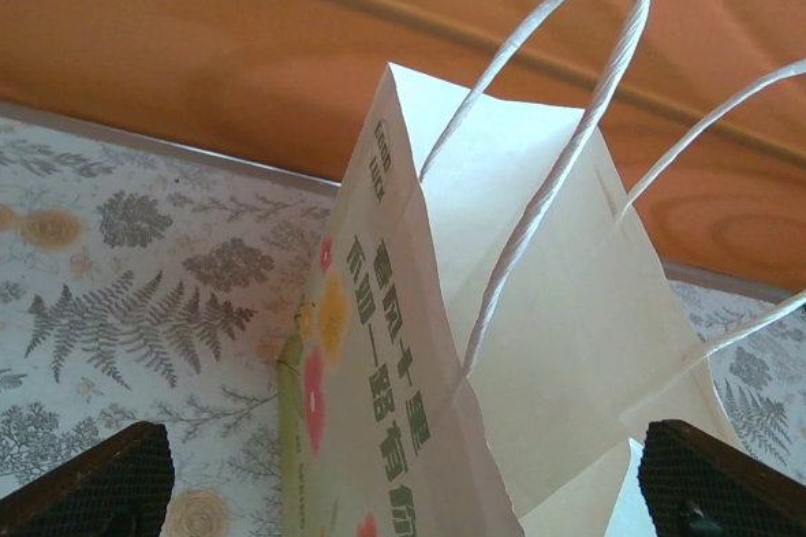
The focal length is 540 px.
gripper tip distance to the bag located at (413, 496)	0.092 m.
